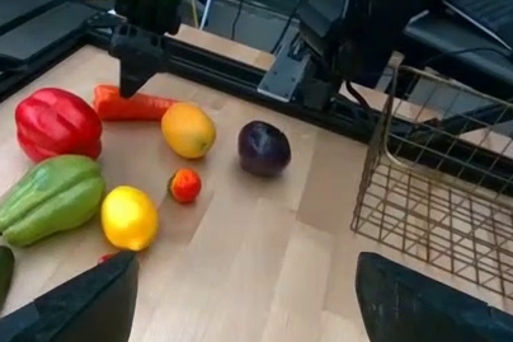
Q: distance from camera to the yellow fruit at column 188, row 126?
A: roughly 47.1cm
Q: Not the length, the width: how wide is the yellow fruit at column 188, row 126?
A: roughly 6.8cm
